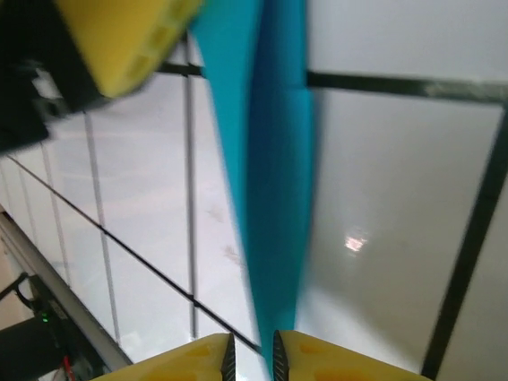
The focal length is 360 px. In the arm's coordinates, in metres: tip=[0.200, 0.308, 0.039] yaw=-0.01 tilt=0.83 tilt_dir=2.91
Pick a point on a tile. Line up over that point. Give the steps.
Tile: at (457, 39)
Where the gripper would land: (317, 310)
Error right in the picture ~ 0.031 m
Error up in the picture ~ 0.072 m
Picture right, in the arm's axes = (cos(yaw), sin(yaw)) = (cos(-0.01), sin(-0.01)) = (1.000, -0.010)
Picture up, in the arm's axes = (-sin(yaw), cos(yaw)) = (0.010, 1.000)
Move = error right * picture right + error up * picture up = 0.031 * (1.000, -0.010) + 0.072 * (0.010, 1.000) = (0.032, 0.072) m
Target = tip + move = (0.200, 0.308) + (0.032, 0.072) = (0.232, 0.380) m
Distance to move = sqrt(0.032**2 + 0.072**2) = 0.079 m
Lined up before the move (within 0.02 m)? 0.079 >= 0.02, so no
